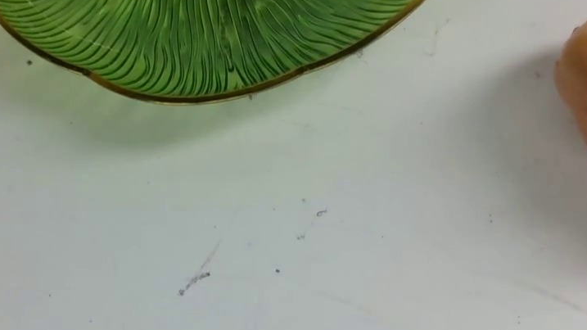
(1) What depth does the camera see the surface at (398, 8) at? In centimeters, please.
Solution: Roughly 28.8 cm from the viewpoint.
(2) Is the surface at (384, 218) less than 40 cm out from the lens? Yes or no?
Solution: Yes
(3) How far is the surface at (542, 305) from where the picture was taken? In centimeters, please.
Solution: I'd estimate 28.6 cm.
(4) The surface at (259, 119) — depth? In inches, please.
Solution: I'd estimate 12.9 in.
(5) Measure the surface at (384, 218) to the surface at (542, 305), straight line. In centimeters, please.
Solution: They're about 6.8 cm apart.
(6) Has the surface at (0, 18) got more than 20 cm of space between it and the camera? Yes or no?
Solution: Yes
